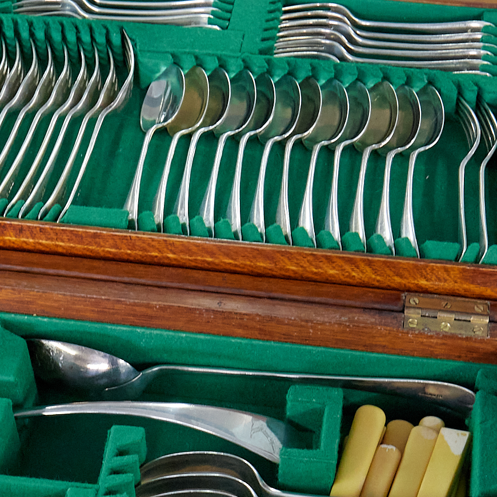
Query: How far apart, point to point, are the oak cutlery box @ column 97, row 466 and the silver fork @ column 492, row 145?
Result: 305 mm.
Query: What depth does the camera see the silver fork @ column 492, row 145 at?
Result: 933 mm.
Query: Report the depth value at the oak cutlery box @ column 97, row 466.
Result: 897 mm.
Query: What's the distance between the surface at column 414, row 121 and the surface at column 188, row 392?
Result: 220 mm.
